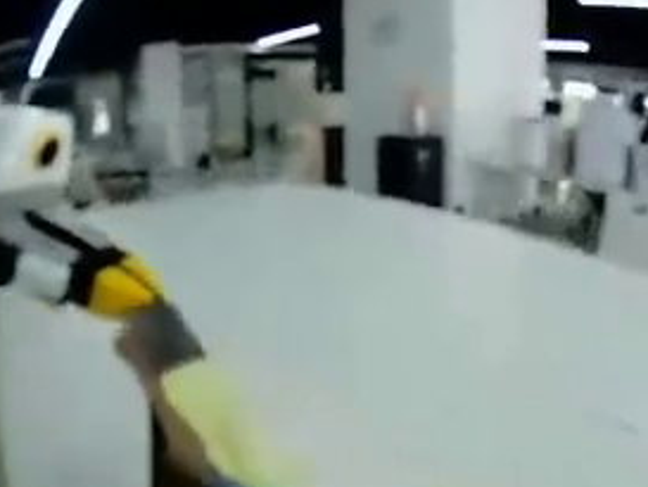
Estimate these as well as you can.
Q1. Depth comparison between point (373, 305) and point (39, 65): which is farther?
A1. Point (39, 65).

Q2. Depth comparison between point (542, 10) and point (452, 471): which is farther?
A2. Point (542, 10).

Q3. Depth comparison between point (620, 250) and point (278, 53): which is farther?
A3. Point (278, 53).

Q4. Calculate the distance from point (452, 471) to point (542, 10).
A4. Around 3.57 m.

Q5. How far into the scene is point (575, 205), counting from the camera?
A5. Around 3.32 m.

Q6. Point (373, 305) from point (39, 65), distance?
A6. Around 5.89 m.

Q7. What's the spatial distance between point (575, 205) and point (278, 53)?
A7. Around 4.21 m.

